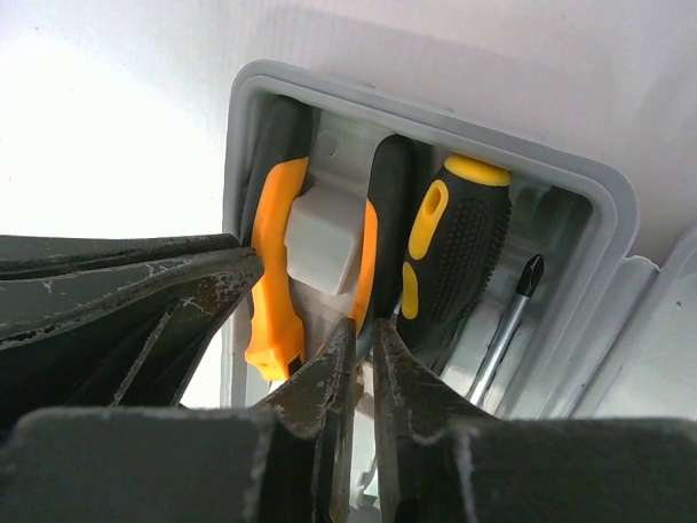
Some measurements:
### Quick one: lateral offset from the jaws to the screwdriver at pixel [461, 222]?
The horizontal offset in the image from the tool tip to the screwdriver at pixel [461, 222] is 2.6 centimeters right.

